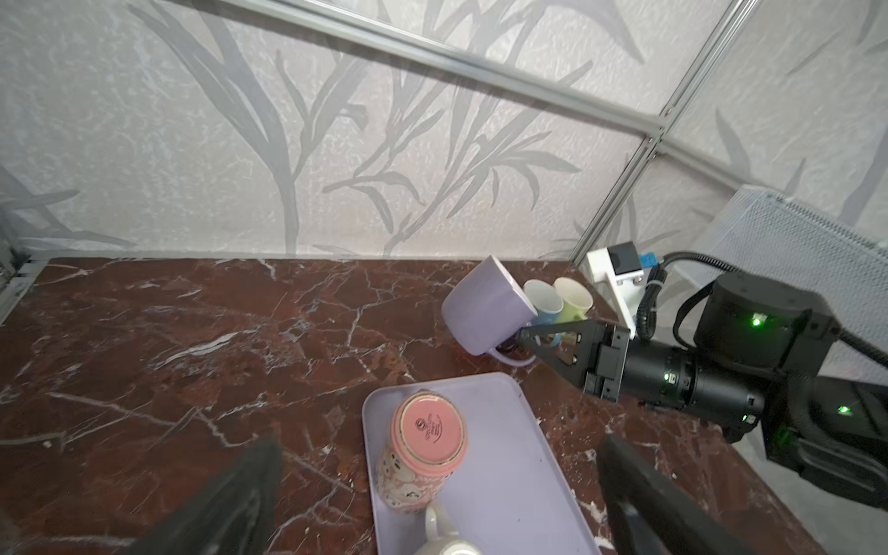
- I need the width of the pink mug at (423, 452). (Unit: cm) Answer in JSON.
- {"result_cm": 7.2}
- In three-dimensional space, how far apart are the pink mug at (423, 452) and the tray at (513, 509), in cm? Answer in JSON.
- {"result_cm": 18.9}
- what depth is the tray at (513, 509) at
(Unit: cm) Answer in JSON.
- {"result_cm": 40.9}
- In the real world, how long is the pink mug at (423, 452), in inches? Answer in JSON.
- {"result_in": 5.1}
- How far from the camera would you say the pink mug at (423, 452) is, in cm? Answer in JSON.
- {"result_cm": 31.6}
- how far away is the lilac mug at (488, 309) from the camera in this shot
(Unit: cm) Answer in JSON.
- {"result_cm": 34.6}
